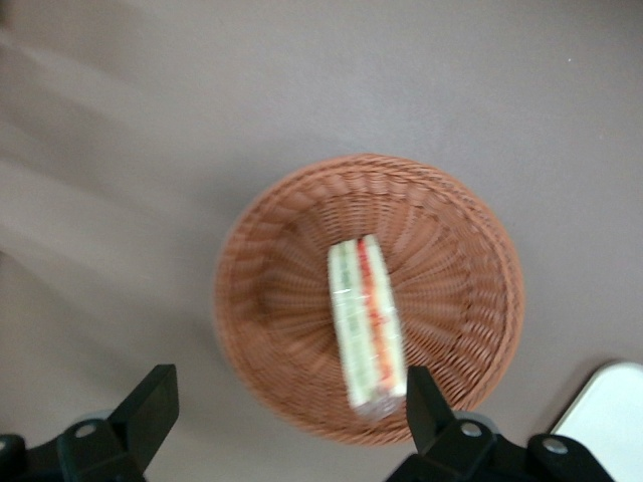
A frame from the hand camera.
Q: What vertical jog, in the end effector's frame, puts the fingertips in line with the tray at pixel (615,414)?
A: 175 mm down
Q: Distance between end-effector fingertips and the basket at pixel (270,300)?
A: 261 mm
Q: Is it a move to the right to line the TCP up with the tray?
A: yep
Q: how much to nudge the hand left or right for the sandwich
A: 51 mm right
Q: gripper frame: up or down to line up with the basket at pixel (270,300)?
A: down
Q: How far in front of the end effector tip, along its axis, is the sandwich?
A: 165 mm
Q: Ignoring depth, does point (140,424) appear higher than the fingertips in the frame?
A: nope
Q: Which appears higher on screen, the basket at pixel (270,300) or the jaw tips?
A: the basket at pixel (270,300)
